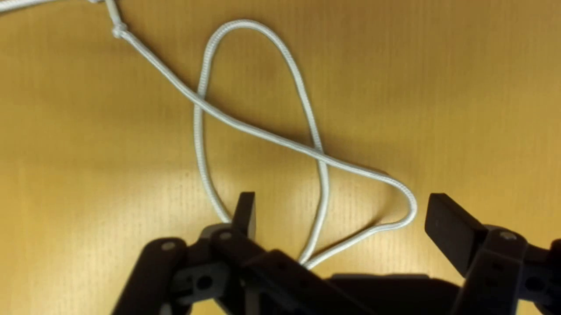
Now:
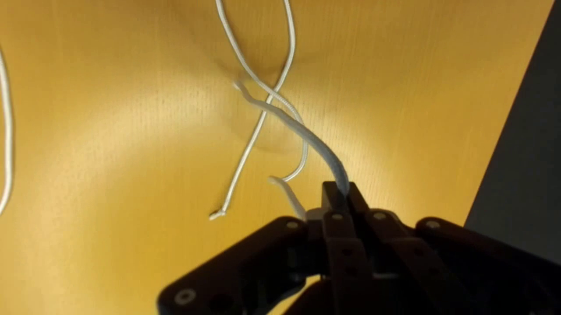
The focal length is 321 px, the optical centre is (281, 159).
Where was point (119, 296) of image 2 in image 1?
out of view
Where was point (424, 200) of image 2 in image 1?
out of view
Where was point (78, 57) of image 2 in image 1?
[45, 246]
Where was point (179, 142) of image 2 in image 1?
out of view
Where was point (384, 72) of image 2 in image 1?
[489, 216]
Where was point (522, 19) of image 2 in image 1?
out of view
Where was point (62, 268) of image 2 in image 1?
out of view
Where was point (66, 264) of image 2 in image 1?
out of view
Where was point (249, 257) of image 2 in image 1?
on the gripper
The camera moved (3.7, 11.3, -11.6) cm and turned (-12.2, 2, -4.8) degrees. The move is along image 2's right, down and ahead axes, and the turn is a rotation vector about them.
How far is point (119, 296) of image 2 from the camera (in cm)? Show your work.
In image 1: out of view, so can't triangulate
Depth by eye ~ 47.3 cm
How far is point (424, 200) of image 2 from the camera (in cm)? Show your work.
In image 1: out of view, so can't triangulate
Depth by eye ~ 47.0 cm
